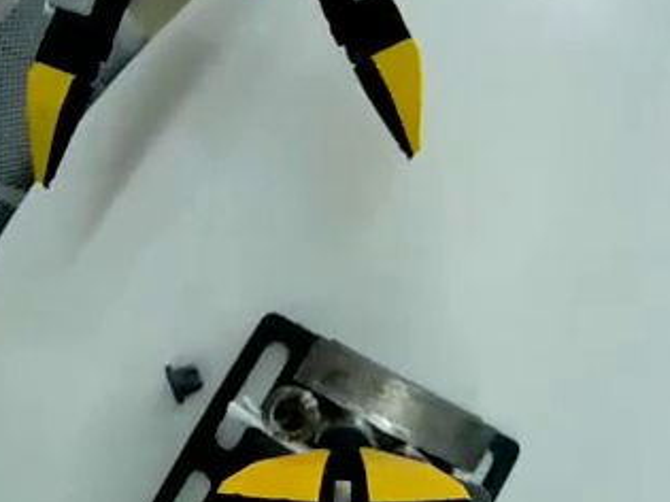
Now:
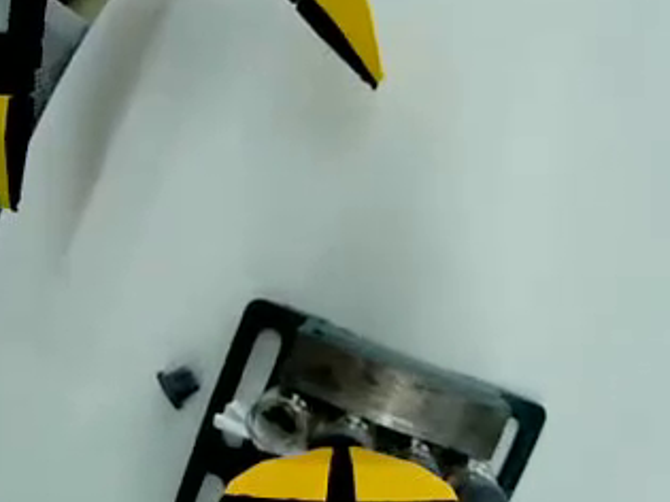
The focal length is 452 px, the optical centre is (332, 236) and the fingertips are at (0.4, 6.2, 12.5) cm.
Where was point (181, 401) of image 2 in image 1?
[183, 396]
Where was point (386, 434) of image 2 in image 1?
[384, 439]
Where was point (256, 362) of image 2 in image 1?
[262, 369]
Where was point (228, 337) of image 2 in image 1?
[238, 344]
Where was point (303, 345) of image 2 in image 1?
[318, 352]
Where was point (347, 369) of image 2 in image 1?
[358, 375]
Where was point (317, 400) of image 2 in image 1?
[327, 400]
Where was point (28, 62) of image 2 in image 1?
[98, 51]
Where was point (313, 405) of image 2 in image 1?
[323, 404]
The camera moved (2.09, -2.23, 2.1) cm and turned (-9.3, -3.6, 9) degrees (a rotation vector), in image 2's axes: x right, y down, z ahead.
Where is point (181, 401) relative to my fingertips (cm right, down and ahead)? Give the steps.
In image 1: (183, 396)
Lens distortion: noticeable, but triangulation still works here
With the camera's turn undone = (183, 396) rotated by (9.3, 3.6, -9) degrees = (239, 333)
Disparity in y = 333 - 401 = -68 px
Pixels from centre = 333 - 236 = 97 px
Depth = (focal length * move down - pixels from centre * move ahead) / disparity = (452 * (-2.23) - 97 * 2.1) / (-68) = (-1007.96 - 203.7) / (-68) = -1211.66 / (-68) = 17.8 cm
Right of the camera ~ -6.5 cm
Down from the camera ~ 7.1 cm
Offset = (right, down, depth) - fingertips = (-6.5, 7.1, 17.8) - (0.4, 6.2, 12.5) = (-6.9, 0.9, 5.3) cm
Would closing now pinch that exact spot? no
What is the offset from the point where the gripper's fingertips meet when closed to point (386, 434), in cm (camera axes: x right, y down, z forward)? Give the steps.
In image 1: (384, 439)
Lens distortion: noticeable, but triangulation still works here
With the camera's turn undone = (384, 439) rotated by (9.3, 3.6, -9) degrees = (434, 346)
Disparity in y = 346 - 434 = -88 px
Pixels from centre = 346 - 236 = 110 px
Depth = (focal length * move down - pixels from centre * move ahead) / disparity = (452 * (-2.23) - 110 * 2.1) / (-88) = (-1007.96 - 231) / (-88) = -1238.96 / (-88) = 14.1 cm
Right of the camera ~ 1.8 cm
Down from the camera ~ 6.7 cm
Offset = (right, down, depth) - fingertips = (1.8, 6.7, 14.1) - (0.4, 6.2, 12.5) = (1.4, 0.5, 1.6) cm
Would closing now pinch that exact spot? no
